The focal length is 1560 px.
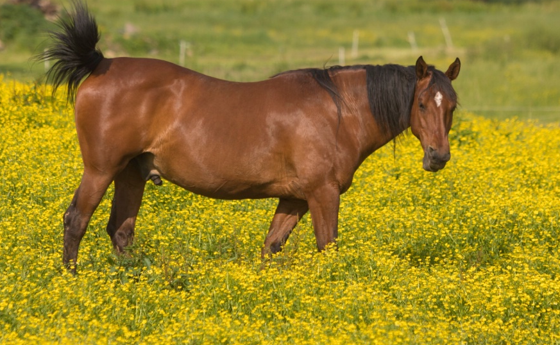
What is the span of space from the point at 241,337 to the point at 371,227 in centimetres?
583

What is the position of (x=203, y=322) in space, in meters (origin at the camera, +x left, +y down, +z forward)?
(0.55, 1.08, 11.26)

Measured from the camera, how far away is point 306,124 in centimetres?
1385

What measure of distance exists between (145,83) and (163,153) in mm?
651

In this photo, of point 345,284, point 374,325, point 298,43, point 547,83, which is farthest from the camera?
point 298,43

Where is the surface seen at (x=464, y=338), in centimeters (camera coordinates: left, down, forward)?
(-132, 119, 1120)

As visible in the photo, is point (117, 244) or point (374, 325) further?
point (117, 244)

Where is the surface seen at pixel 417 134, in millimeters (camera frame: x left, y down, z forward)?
(-1220, -332, 13833)

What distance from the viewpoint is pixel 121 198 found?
1493 centimetres

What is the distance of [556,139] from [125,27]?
50.9 meters

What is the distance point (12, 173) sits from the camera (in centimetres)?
1820

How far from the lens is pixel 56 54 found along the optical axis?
46.0 feet

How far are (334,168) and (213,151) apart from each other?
1.09 metres

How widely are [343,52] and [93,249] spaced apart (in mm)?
53411

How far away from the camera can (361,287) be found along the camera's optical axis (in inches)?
482

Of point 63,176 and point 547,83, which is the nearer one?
point 63,176

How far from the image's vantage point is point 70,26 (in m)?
14.0

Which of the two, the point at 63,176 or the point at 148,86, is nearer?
the point at 148,86

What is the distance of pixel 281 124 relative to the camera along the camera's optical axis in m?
13.9

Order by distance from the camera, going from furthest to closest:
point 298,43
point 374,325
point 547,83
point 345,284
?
point 298,43 → point 547,83 → point 345,284 → point 374,325

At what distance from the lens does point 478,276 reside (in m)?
13.7

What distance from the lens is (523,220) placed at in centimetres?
1700

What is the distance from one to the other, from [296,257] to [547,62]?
38.1 meters
